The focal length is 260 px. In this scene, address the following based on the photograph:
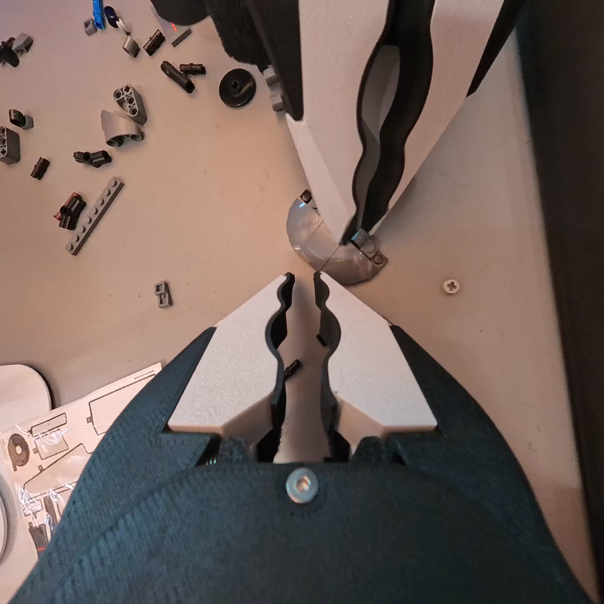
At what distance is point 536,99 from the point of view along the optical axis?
0.429ft

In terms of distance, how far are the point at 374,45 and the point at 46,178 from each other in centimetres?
24.7

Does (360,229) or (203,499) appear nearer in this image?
(203,499)

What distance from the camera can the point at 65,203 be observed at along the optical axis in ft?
0.642

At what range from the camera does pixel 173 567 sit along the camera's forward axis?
0.131 feet

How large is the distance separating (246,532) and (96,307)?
0.203m

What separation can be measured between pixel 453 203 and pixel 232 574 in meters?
0.170

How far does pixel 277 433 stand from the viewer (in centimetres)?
15.9

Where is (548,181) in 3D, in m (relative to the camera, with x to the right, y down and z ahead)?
(0.123, -0.059, 0.129)

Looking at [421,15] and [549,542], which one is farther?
[421,15]

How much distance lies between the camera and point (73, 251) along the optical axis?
0.622 ft

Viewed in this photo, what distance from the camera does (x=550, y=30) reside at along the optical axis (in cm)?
12.3

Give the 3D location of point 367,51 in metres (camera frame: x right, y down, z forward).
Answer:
(0.019, -0.071, 0.075)

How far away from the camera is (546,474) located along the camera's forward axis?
13.1 centimetres

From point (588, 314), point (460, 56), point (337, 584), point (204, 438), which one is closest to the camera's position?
point (337, 584)

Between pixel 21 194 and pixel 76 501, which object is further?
pixel 21 194

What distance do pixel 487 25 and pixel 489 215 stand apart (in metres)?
0.084

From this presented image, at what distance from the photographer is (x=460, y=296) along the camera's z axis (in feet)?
0.466

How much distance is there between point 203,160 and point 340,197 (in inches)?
4.57

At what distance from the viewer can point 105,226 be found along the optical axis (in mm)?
189

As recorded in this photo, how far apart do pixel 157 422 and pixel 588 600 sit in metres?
0.084

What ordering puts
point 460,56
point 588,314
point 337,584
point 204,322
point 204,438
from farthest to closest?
point 204,322 > point 588,314 > point 460,56 > point 204,438 > point 337,584

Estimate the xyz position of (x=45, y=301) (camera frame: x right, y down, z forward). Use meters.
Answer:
(-0.192, 0.000, 0.198)
